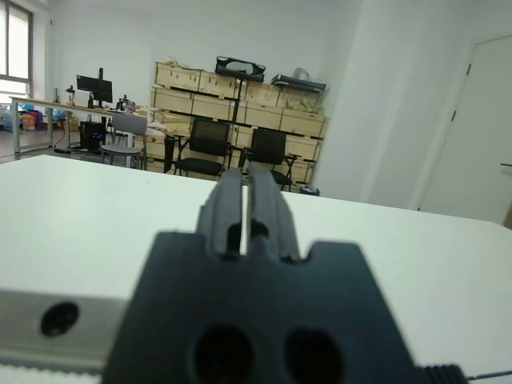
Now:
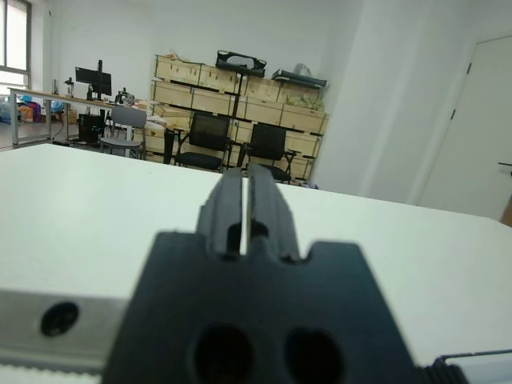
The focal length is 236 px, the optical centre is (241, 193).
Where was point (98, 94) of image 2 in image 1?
[99, 102]
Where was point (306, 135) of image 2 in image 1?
[306, 139]
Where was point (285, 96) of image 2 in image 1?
[284, 100]
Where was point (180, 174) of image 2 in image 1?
[179, 182]
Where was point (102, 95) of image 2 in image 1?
[103, 102]
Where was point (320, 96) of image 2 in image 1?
[319, 100]
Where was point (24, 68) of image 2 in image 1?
[26, 77]
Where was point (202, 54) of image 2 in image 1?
[202, 60]
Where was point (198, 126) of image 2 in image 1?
[198, 131]
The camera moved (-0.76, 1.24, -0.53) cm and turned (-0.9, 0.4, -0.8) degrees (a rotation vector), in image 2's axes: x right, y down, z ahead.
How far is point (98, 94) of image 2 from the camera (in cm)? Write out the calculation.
In image 1: (99, 102)
Lens distortion: small
Without the rotation = (99, 102) rotated by (0.9, -0.4, 0.8) degrees = (97, 95)
Shift in x = 97 − 98 = -1 px, too small to triangulate
Depth ≈ 312.9 cm
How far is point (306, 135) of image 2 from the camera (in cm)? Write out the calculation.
In image 1: (306, 139)
Lens distortion: small
Without the rotation = (306, 139) rotated by (0.9, -0.4, 0.8) degrees = (305, 136)
Shift in x = 305 − 306 = -1 px, too small to triangulate
Depth ≈ 286.3 cm
